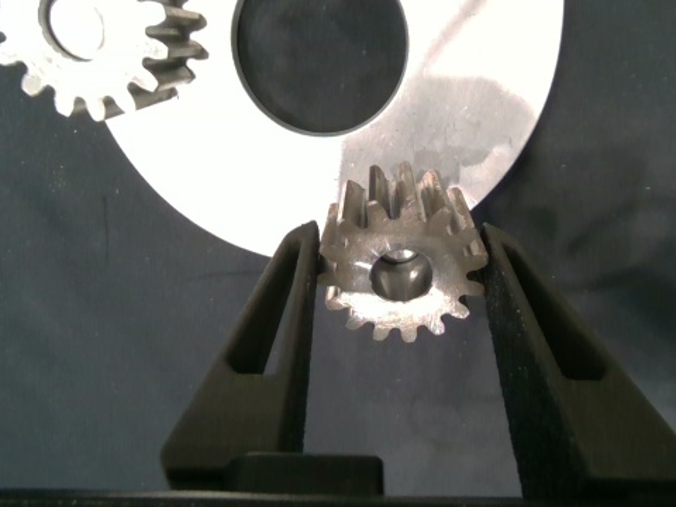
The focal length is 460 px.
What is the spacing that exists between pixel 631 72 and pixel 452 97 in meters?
0.059

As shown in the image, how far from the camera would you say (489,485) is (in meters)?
0.219

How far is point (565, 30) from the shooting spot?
0.446 ft

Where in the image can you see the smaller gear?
[399, 254]

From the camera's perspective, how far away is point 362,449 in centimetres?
21.1

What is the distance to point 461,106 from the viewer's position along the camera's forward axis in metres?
0.143

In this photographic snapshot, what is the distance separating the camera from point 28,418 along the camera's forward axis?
20.5 cm

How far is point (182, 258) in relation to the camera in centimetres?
17.1

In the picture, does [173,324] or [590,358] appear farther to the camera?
[173,324]

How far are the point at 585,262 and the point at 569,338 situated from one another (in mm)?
99

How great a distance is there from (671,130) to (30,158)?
21.6cm

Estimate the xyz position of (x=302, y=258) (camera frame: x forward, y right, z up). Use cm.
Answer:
(10.2, -0.8, -0.1)

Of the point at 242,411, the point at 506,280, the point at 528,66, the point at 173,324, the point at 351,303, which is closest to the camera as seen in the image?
the point at 242,411

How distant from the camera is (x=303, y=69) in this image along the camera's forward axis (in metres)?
0.142

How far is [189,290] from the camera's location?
177 millimetres

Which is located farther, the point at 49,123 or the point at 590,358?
the point at 49,123

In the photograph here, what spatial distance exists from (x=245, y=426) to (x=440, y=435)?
0.161 meters

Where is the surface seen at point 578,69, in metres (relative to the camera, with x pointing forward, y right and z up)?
(0.141, 0.076, 0.059)
